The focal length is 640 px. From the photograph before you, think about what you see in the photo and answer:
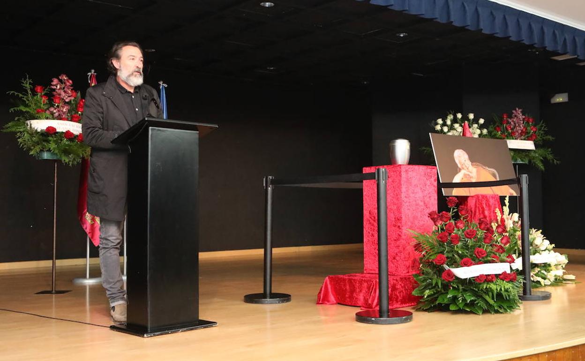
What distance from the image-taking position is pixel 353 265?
6.73 m

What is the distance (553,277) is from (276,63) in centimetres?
442

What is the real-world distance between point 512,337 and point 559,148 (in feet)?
21.4

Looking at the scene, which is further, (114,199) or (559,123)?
(559,123)

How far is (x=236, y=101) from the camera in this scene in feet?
28.6

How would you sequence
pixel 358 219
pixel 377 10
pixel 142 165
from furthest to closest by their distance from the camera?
1. pixel 358 219
2. pixel 377 10
3. pixel 142 165

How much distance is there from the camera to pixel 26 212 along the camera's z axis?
7.02m

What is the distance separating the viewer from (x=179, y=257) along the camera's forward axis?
289 cm

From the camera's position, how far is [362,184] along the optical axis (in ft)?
13.0

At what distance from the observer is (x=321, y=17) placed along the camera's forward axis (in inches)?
235

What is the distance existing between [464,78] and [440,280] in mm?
5151

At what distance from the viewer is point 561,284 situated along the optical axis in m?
4.76

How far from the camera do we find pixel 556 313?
338 centimetres

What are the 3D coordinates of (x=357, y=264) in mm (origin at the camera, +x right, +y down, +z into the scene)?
(705, 909, 6902)

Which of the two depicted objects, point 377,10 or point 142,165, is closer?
point 142,165

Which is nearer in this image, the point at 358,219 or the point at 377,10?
the point at 377,10

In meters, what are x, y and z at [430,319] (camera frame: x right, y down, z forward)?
(0.70, 0.71, 3.26)

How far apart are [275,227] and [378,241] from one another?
232 inches

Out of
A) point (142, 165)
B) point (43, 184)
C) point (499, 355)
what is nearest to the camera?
point (499, 355)

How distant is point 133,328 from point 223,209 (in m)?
5.66

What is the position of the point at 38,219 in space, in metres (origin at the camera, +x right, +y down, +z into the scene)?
(-2.83, 0.43, 7.08)

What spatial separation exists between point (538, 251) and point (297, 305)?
1933 millimetres

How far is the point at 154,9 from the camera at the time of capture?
18.6 feet
